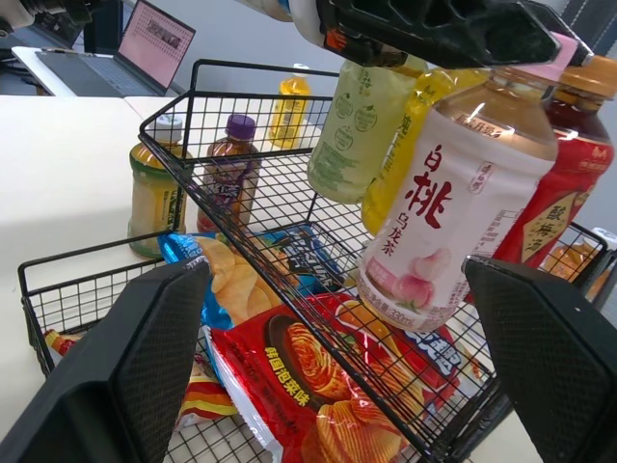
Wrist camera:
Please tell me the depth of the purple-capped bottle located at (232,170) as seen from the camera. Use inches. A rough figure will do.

15

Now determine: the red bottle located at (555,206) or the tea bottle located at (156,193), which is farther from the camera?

tea bottle

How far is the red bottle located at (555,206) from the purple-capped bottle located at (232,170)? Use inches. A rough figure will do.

11

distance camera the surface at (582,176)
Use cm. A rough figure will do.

19

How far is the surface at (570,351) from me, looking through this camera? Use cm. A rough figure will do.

6

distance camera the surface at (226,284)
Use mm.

287

